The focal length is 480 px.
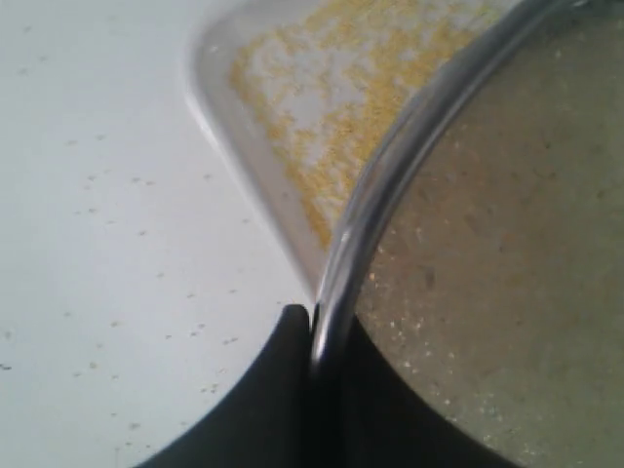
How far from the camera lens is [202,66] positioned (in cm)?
19.4

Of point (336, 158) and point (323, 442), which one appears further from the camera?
point (336, 158)

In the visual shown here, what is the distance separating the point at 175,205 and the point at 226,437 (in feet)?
0.499

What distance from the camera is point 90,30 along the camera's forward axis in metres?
0.193

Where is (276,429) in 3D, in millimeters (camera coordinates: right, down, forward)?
(-5, 30, 68)

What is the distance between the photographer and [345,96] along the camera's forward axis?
0.667ft

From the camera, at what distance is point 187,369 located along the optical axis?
218 mm

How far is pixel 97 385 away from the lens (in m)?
0.216

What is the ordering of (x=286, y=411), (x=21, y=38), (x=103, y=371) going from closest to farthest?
(x=286, y=411)
(x=21, y=38)
(x=103, y=371)

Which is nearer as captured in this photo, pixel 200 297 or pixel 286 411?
pixel 286 411

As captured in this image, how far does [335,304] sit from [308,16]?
14.2 cm

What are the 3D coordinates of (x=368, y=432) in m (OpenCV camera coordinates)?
(0.008, 0.030, 0.067)

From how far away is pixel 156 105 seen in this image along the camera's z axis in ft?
0.654

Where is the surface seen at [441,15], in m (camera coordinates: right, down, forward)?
(0.054, -0.082, 0.201)

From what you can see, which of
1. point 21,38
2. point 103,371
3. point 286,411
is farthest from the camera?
point 103,371

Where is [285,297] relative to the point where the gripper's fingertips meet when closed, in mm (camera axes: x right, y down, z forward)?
(-13, 7, 97)

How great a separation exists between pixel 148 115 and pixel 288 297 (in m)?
0.099

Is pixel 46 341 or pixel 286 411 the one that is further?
pixel 46 341

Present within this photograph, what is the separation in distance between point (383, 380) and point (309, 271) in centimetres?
13.1

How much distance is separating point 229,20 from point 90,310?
136mm

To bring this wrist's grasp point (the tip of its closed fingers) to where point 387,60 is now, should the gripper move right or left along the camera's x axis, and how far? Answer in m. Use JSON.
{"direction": "right", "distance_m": 0.031}

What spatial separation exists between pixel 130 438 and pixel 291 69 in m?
0.180

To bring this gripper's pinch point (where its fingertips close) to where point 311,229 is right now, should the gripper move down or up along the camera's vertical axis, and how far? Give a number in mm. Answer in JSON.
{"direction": "up", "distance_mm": 24}

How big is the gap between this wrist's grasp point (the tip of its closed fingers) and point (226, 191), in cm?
10.4

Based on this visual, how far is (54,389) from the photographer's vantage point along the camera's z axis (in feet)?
0.702

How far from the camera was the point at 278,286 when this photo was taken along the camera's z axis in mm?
216

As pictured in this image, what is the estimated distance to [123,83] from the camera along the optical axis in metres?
0.197
